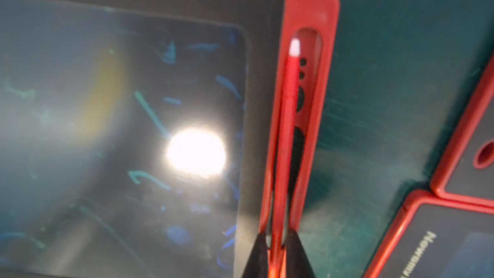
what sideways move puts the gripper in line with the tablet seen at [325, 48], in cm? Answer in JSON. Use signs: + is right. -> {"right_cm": 1}
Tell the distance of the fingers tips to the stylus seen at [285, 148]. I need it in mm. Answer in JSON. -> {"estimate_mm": 46}
